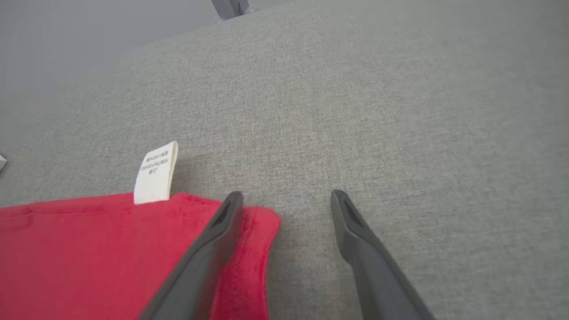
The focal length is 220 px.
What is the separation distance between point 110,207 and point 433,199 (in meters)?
0.17

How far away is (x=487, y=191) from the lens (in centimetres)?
9.3

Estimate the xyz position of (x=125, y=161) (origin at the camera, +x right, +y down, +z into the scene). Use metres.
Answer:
(-0.107, -0.010, 0.145)

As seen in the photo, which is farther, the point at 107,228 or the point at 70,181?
the point at 70,181

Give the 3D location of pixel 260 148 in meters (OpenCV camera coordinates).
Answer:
(-0.014, -0.016, 0.125)

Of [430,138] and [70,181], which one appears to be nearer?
[430,138]

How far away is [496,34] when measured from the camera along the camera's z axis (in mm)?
131

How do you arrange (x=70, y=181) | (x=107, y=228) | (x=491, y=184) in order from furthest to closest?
(x=70, y=181)
(x=107, y=228)
(x=491, y=184)

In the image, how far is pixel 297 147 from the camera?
121 mm

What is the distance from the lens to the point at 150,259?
4.14 inches

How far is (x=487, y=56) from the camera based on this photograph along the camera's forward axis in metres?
0.12

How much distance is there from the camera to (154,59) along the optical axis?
21.4cm

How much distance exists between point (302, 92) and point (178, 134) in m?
0.09

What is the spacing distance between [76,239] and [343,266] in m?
0.15

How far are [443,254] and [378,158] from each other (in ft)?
0.16

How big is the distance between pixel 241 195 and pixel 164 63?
0.587ft

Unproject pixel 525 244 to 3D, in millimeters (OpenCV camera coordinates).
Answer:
(96, 27, 83)

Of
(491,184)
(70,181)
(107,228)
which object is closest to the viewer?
(491,184)

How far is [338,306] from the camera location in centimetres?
8.6

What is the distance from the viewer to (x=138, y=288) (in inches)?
3.93

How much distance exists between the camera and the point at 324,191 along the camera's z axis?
4.19 inches

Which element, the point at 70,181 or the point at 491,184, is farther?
the point at 70,181

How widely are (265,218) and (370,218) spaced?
0.05 metres
